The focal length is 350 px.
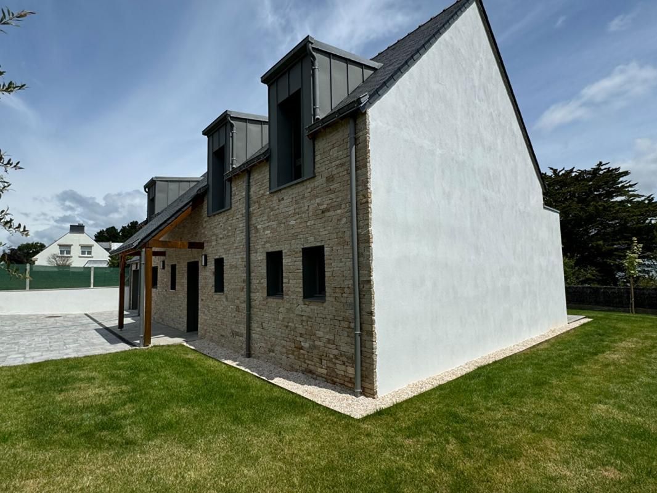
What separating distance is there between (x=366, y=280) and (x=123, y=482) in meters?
4.12

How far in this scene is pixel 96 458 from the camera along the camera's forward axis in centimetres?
419

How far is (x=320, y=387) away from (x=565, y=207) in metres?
31.4

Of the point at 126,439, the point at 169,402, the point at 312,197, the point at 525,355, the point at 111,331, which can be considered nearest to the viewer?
the point at 126,439

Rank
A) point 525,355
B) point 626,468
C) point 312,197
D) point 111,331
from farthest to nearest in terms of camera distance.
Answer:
point 111,331
point 525,355
point 312,197
point 626,468

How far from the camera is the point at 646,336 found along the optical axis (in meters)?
10.8

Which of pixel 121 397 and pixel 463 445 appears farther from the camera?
pixel 121 397

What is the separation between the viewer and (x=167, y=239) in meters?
14.5

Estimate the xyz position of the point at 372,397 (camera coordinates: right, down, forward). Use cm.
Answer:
(75, 255, 592)

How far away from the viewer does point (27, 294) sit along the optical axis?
20609 millimetres

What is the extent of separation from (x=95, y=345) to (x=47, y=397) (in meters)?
5.34

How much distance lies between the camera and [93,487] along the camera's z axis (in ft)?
11.8

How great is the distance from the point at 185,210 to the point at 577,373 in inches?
440

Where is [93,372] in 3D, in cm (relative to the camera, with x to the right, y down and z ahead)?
(-521, 280, 776)

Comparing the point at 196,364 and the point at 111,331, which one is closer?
the point at 196,364

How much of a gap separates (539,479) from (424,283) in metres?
3.80

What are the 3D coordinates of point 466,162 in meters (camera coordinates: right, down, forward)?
(3.46, -2.09, 8.74)

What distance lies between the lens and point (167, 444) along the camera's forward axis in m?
4.52

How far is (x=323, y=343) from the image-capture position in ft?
22.2

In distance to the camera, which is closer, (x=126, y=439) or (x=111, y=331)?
(x=126, y=439)

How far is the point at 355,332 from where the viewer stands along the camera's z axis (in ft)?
19.8

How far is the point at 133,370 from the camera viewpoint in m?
7.85

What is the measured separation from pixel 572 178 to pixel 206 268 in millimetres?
33812
